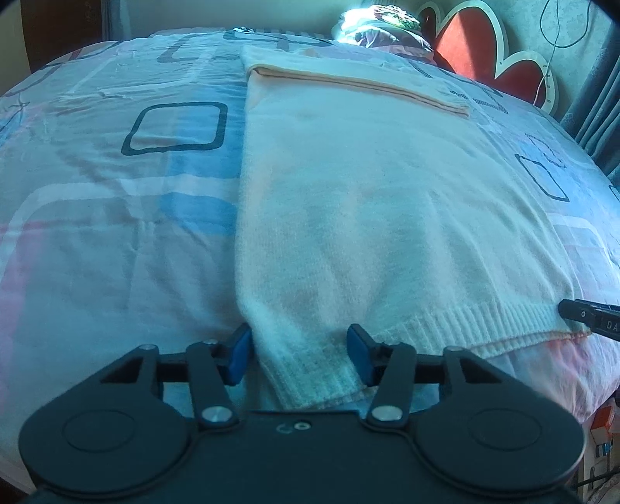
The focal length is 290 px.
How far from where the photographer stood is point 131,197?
0.194m

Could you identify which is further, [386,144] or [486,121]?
[486,121]

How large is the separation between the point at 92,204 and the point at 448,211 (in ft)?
1.002

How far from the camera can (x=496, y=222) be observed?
24.3 cm

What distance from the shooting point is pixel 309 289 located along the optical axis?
16.9cm

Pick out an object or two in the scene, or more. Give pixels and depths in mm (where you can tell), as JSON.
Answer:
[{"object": "cream knit sweater", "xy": [348, 202], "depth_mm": 217}, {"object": "band", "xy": [478, 326]}]

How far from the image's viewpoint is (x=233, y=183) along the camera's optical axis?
218 millimetres

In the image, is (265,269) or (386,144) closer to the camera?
(265,269)

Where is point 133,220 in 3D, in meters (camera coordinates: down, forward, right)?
(-0.031, 0.182, -0.123)

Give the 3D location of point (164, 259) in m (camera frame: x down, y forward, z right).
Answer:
(-0.002, 0.169, -0.089)

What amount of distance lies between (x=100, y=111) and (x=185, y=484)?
0.409 metres

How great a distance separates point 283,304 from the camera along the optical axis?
0.532 feet

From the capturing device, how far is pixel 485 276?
193 mm

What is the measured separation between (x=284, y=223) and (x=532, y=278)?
23.3 centimetres

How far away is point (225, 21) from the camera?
1.478m

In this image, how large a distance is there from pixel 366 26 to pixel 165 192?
171.0 cm

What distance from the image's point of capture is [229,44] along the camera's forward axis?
0.465 metres

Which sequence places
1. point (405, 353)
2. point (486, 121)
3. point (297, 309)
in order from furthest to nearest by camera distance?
point (486, 121), point (297, 309), point (405, 353)
